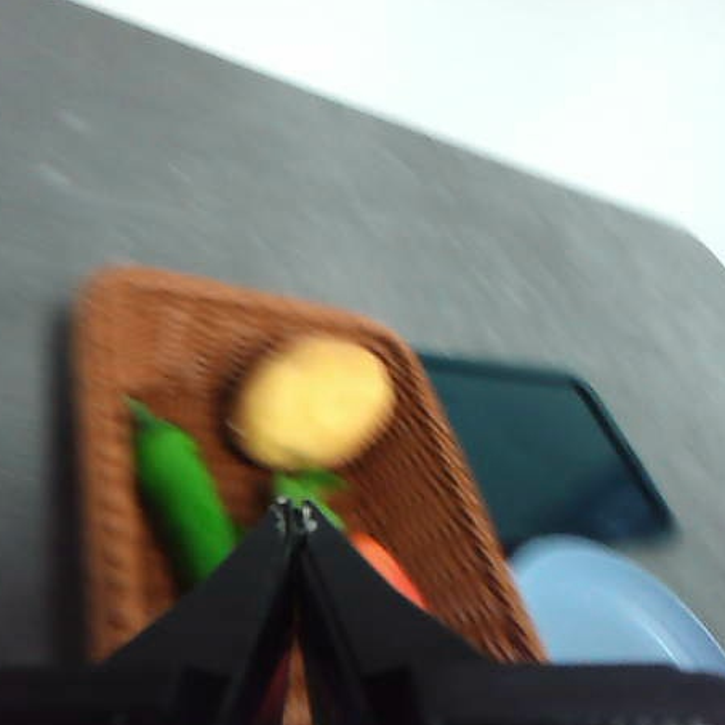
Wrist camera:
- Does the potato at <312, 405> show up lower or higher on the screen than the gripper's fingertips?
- higher
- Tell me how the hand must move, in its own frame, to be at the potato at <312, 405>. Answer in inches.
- right by 0.3 in / down by 2.4 in / forward by 8.4 in
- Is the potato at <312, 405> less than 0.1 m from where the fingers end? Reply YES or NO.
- NO
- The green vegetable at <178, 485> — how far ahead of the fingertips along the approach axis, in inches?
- about 6.6 in
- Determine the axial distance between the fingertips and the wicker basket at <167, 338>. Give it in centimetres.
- about 24.9 cm
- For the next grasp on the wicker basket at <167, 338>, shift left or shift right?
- left
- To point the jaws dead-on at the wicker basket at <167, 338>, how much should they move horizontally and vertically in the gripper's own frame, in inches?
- left by 2.6 in / down by 1.5 in
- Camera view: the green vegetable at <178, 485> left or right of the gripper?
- left
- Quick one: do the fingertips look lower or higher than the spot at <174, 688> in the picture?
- higher
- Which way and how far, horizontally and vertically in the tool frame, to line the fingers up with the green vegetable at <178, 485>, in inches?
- left by 2.0 in / down by 3.1 in
